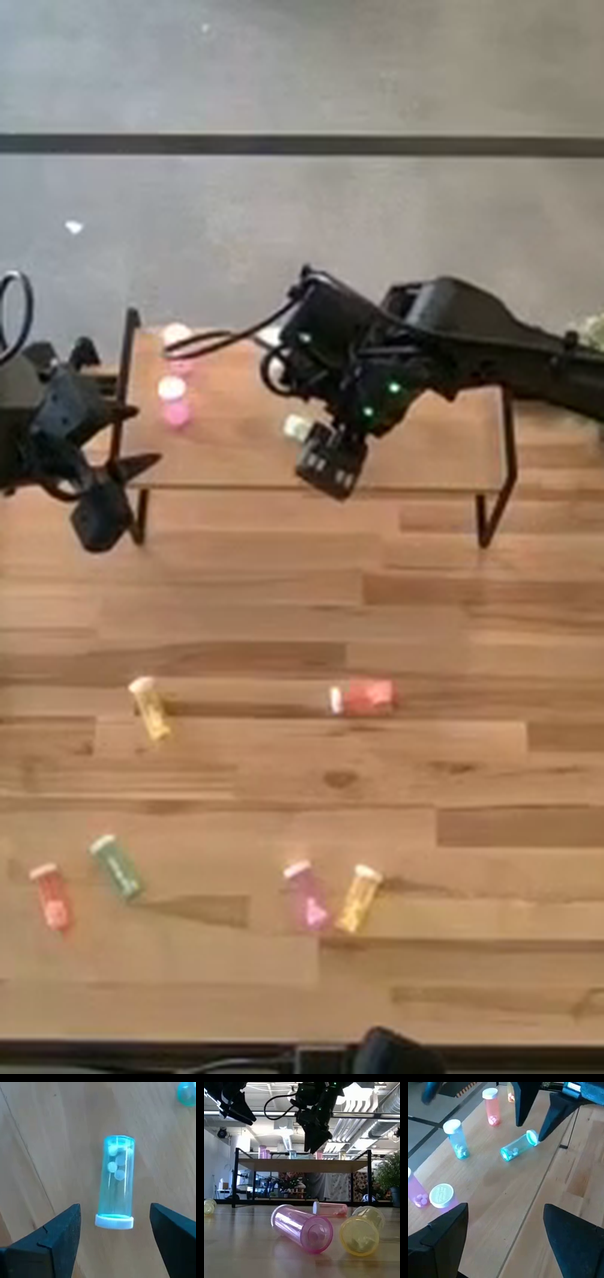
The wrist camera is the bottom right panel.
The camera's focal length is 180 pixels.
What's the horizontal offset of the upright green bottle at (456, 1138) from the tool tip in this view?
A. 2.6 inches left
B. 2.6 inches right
A.
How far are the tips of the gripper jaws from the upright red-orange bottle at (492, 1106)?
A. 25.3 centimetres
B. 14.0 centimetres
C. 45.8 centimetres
A.
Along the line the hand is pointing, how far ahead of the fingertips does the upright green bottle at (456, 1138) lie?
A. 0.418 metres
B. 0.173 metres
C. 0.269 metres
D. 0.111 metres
B.
